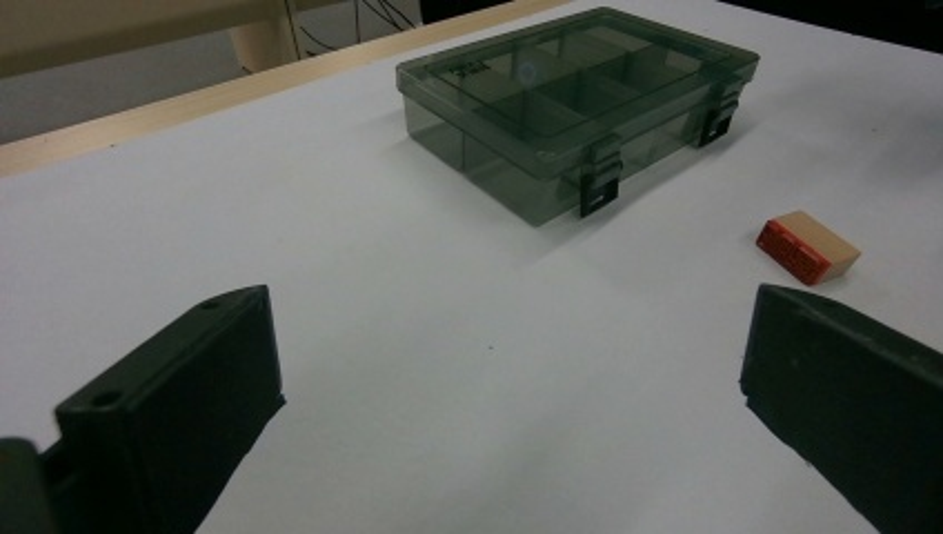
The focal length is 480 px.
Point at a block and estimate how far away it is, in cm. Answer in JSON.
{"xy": [808, 245], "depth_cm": 23.0}
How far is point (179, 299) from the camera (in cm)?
22.1
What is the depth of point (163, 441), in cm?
6.1
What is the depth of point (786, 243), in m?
0.237
